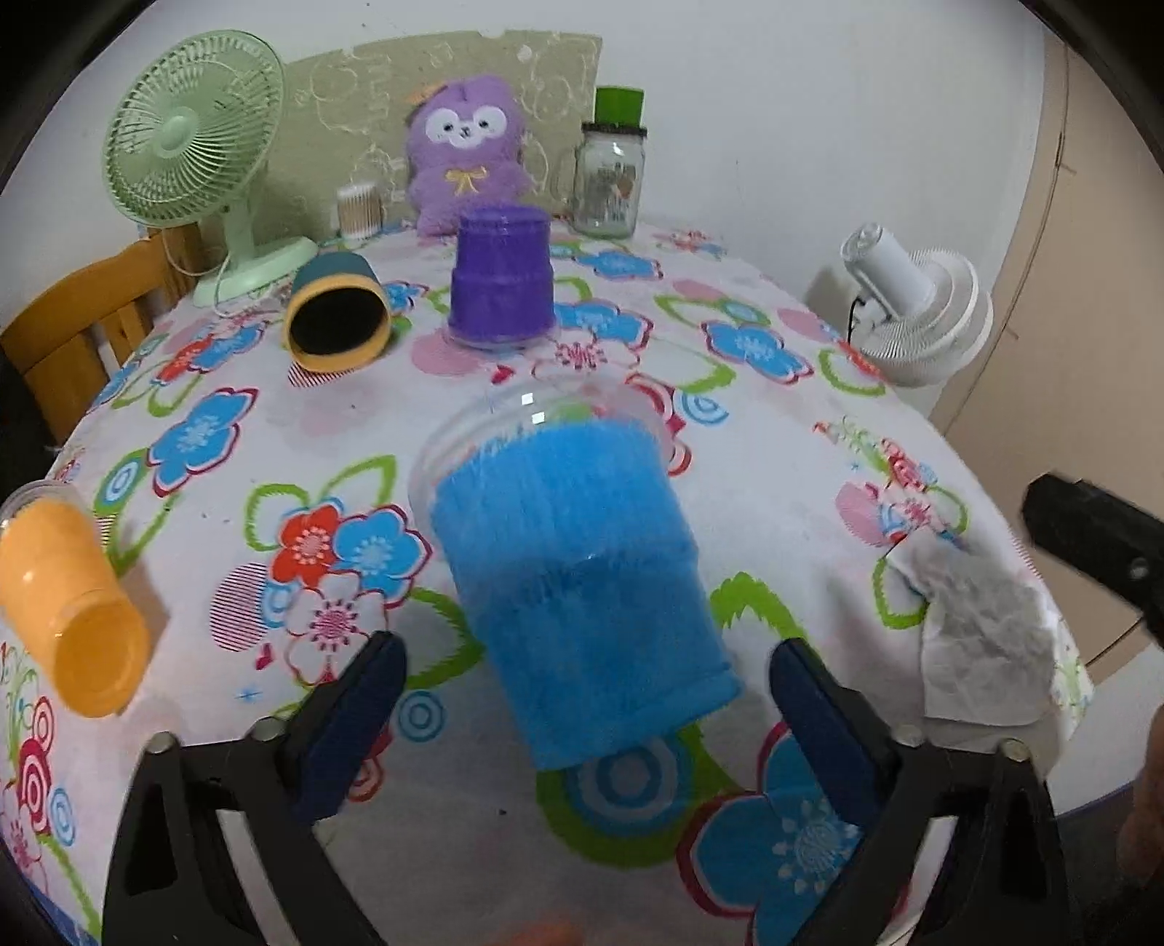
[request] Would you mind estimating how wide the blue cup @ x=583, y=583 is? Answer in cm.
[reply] Approximately 5.6 cm
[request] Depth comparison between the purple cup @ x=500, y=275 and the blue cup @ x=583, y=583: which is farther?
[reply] The purple cup
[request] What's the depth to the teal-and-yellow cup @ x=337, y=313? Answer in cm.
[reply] Approximately 24.3 cm
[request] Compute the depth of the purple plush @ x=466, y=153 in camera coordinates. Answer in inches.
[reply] Approximately 14.2 in
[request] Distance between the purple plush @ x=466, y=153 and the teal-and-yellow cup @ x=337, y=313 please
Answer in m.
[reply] Approximately 0.284 m
